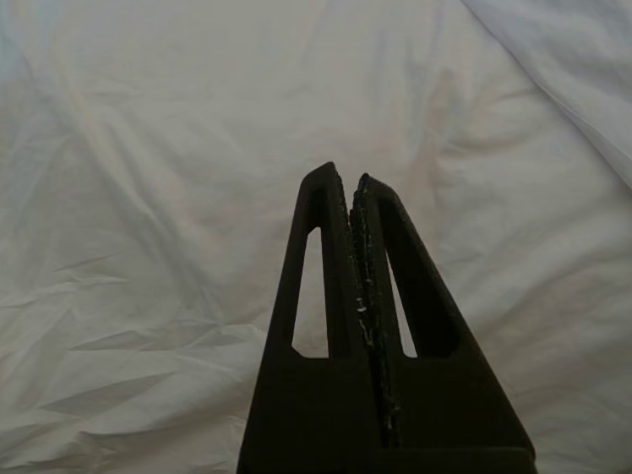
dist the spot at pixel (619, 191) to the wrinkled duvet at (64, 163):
37.8cm
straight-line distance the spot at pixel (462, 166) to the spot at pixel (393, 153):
4.7cm
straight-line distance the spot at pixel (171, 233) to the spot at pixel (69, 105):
11.9cm
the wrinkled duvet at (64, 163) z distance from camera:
38.9cm
